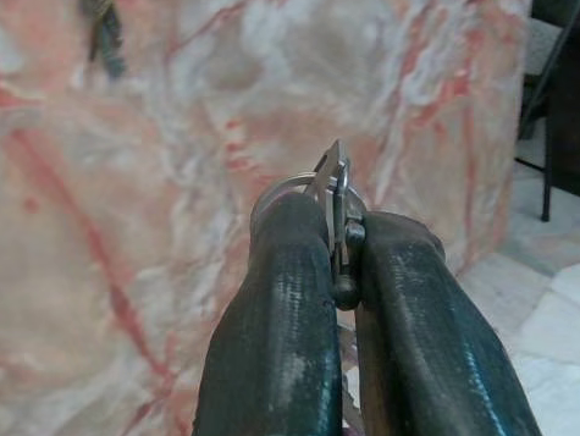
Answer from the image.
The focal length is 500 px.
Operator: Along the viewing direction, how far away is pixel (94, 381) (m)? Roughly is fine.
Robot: Approximately 0.47 metres.
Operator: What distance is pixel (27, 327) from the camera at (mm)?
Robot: Approximately 416 millimetres.
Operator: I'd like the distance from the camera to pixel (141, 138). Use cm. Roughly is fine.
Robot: Approximately 42 centimetres.
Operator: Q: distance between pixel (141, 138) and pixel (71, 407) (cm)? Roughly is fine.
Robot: Approximately 26 centimetres.
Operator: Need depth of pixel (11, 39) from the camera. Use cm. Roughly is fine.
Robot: Approximately 34 centimetres.
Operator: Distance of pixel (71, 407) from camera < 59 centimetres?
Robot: Yep.
